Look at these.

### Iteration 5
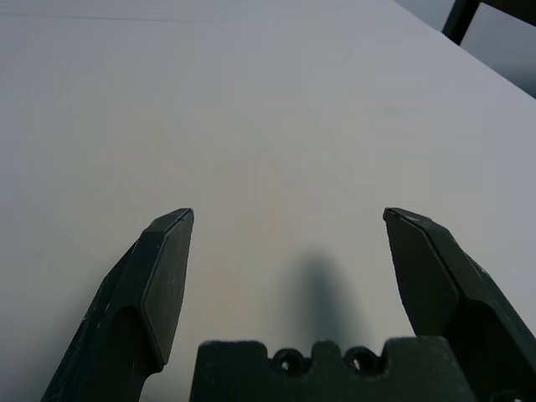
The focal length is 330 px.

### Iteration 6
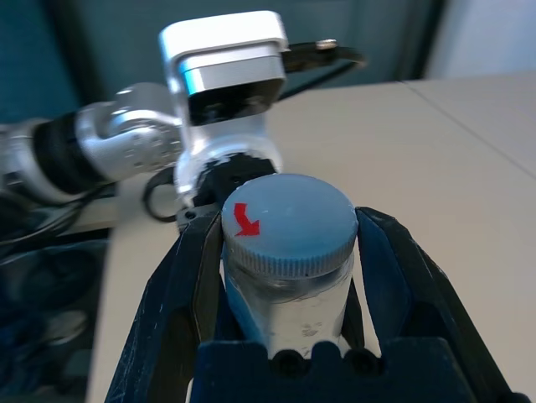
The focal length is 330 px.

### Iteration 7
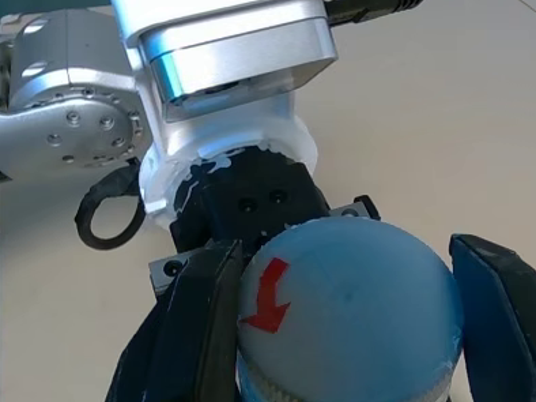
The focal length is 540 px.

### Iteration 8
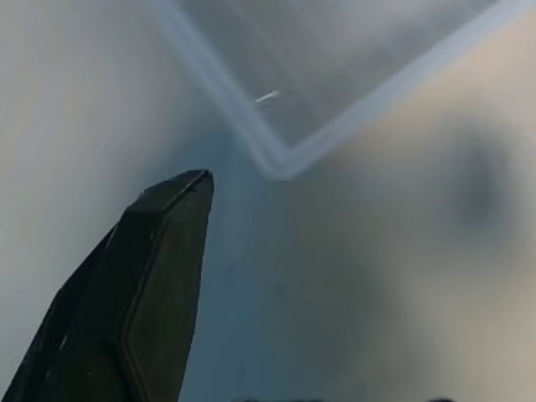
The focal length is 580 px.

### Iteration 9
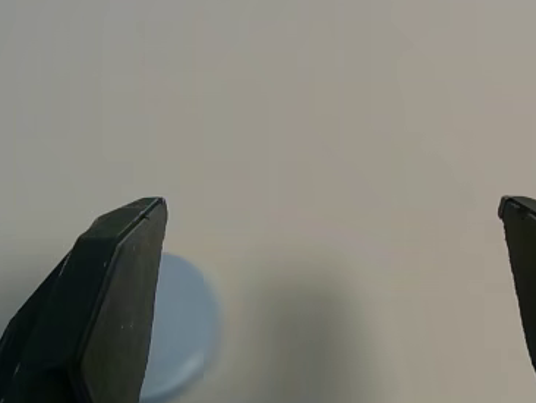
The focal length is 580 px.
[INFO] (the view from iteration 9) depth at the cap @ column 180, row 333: 0.196 m
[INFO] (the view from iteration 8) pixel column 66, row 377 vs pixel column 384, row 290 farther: Pixel column 384, row 290
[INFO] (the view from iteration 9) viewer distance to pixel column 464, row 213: 0.224 m
